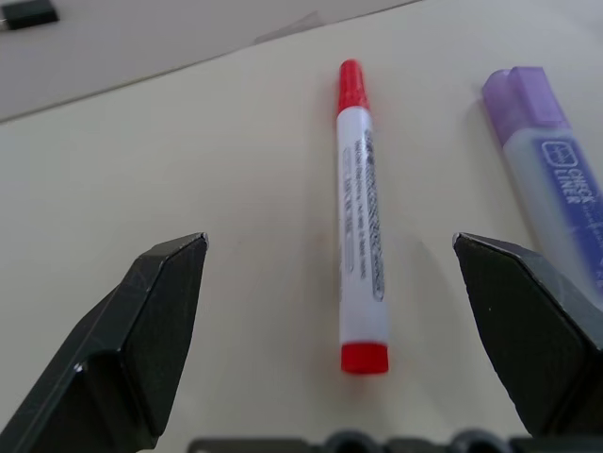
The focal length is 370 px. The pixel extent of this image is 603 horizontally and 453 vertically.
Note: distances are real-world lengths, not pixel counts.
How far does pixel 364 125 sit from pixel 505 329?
0.299ft

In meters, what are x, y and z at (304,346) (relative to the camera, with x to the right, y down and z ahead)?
(0.001, 0.036, 0.112)

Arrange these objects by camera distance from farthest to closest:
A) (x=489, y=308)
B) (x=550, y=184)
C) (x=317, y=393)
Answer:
(x=550, y=184), (x=317, y=393), (x=489, y=308)

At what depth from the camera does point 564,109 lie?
0.168 metres

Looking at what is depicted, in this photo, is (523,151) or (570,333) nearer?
(570,333)

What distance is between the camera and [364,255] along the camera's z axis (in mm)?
116

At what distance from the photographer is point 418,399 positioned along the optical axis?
105 mm

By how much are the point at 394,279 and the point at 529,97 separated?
0.318 feet

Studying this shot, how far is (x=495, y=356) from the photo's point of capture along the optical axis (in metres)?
0.082

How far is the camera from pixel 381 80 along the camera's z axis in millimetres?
172

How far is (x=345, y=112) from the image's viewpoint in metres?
0.148

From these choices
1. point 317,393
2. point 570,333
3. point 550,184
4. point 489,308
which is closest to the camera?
point 570,333

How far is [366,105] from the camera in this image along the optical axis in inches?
5.96

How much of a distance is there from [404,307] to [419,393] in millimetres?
26

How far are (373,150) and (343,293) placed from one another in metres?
0.066

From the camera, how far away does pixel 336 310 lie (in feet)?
0.388

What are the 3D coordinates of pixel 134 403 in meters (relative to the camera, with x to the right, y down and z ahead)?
(-0.028, 0.030, 0.063)

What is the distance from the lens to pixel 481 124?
6.36 inches

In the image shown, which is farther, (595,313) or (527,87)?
(527,87)

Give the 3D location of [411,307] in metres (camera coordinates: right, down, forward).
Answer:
(0.035, 0.025, 0.119)

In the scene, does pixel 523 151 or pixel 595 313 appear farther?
pixel 523 151

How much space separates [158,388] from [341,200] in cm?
8.3

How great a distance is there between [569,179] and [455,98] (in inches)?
2.42
